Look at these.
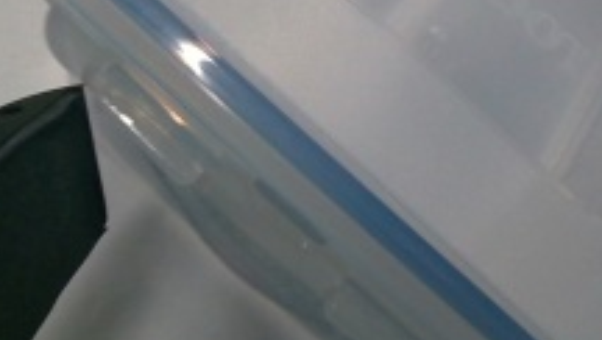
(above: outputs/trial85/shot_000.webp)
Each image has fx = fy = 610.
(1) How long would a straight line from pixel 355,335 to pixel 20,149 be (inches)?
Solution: 3.2
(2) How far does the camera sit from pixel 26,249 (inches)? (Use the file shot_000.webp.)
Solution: 3.0
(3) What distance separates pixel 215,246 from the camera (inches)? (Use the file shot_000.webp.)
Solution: 5.6
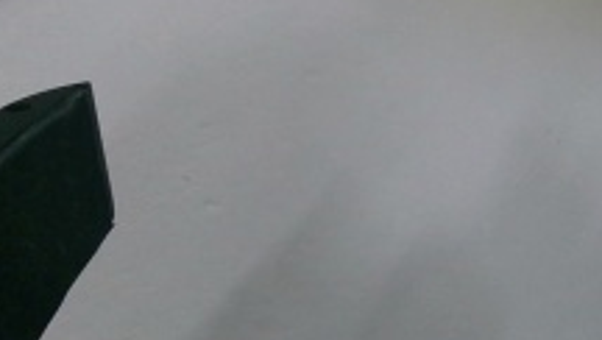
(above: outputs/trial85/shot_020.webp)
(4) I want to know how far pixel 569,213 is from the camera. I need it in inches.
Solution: 5.2
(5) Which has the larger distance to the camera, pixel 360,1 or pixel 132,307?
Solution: pixel 360,1
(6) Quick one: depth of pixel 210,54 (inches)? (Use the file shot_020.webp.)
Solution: 6.5
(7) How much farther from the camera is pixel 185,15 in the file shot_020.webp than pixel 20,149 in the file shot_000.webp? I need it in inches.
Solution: 3.8
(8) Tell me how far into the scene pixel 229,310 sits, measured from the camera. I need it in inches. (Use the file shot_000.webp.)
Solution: 5.4
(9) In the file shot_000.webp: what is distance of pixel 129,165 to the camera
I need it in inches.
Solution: 5.5
